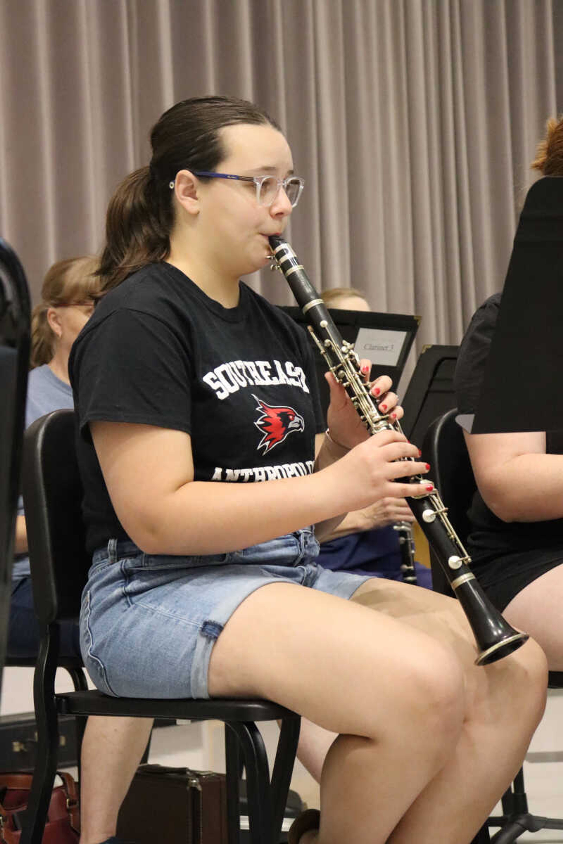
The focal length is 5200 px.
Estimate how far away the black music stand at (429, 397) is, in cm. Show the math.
Edge pixels: (456, 345), (417, 447)
Actual span ≈ 18.4 cm
Span in pixels = √((456 − 417)² + (447 − 345)²) = 109 px
Distance = focal length × actual span / span in pixels = 5200 × 18.4 / 109 = 877.8 cm
